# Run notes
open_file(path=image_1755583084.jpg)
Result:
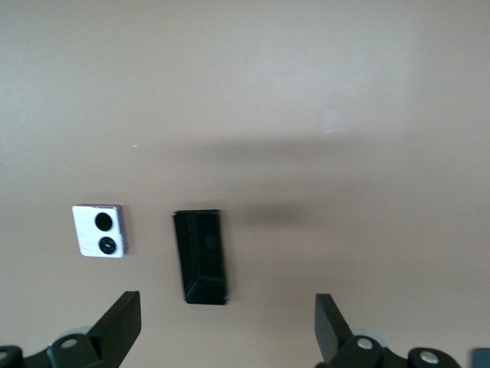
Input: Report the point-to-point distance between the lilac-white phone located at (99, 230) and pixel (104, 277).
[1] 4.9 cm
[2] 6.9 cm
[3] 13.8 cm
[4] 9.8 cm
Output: [4]
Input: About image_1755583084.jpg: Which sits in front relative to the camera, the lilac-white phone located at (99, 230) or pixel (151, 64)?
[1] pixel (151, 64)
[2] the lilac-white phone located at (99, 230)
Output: [1]
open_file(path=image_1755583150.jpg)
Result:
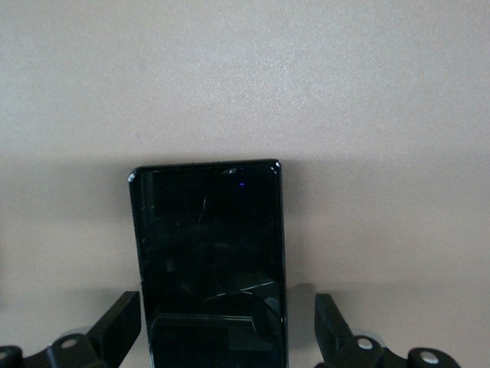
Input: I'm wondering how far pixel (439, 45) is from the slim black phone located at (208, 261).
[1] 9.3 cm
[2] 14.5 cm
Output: [2]
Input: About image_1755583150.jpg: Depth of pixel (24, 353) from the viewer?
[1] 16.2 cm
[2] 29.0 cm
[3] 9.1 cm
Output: [1]
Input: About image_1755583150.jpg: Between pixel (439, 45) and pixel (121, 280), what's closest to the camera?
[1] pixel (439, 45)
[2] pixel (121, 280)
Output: [1]
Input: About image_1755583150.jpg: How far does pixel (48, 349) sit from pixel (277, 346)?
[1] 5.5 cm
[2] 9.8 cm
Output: [2]
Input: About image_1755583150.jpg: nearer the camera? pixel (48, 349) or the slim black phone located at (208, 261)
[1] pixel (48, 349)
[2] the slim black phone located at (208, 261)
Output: [1]
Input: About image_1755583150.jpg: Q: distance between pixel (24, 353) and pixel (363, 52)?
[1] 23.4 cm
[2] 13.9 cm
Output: [1]
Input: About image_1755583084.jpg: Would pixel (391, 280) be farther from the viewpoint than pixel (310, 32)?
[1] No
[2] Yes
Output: [2]
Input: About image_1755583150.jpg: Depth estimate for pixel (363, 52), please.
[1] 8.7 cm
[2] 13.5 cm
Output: [2]
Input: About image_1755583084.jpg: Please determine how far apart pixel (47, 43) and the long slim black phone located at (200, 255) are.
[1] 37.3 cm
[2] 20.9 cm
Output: [1]
